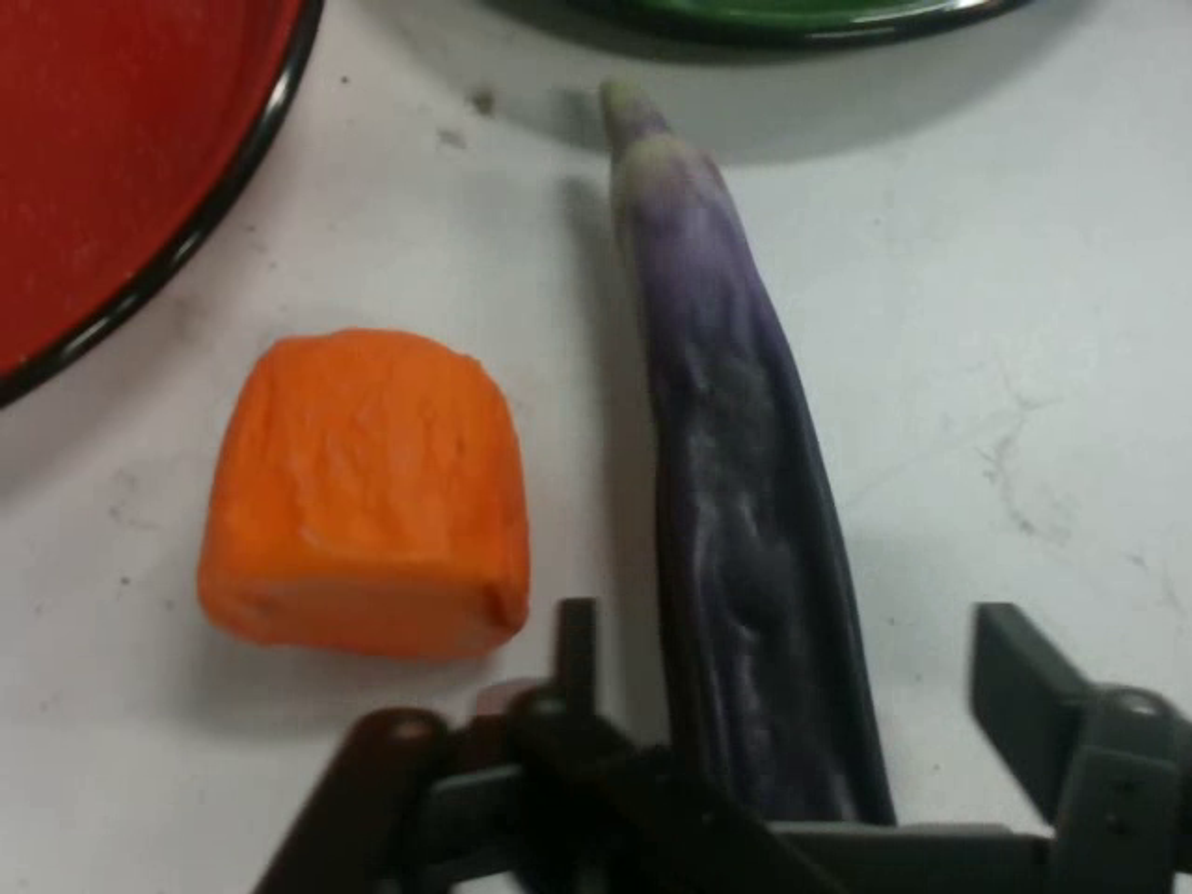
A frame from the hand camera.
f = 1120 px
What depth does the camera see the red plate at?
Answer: The red plate has a depth from the camera of 262 millimetres.
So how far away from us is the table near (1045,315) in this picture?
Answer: The camera sees the table at a depth of 248 millimetres.
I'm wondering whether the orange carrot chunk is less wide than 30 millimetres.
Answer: Nope
